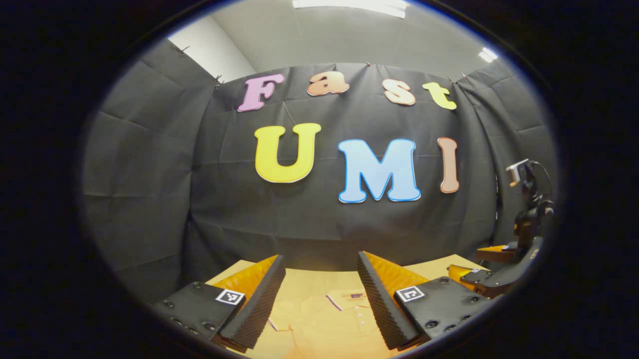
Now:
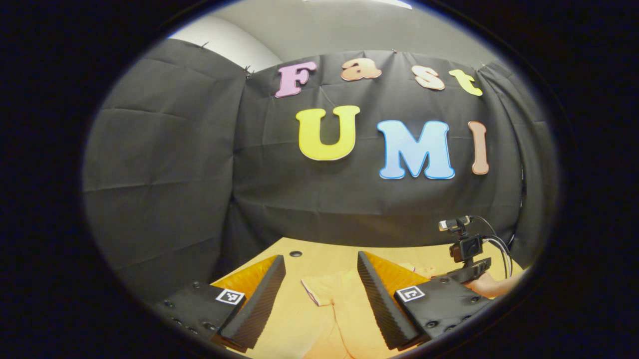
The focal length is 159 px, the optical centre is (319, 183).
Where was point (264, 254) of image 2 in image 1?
[221, 278]
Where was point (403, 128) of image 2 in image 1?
[366, 148]
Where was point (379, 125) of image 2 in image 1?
[341, 145]
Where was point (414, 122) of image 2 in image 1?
[378, 141]
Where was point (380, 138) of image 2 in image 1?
[341, 159]
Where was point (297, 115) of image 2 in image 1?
[256, 133]
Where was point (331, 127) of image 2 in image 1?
[289, 147]
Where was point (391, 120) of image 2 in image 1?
[354, 140]
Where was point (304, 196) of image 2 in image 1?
[259, 219]
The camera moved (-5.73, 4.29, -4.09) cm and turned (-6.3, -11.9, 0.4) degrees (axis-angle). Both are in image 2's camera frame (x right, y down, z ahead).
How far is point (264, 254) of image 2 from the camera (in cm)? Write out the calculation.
In image 1: (221, 278)
Lens distortion: too large to triangulate
Depth ≈ 65.3 cm
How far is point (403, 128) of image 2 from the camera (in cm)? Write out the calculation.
In image 1: (366, 148)
Lens distortion: too large to triangulate
Depth ≈ 67.5 cm
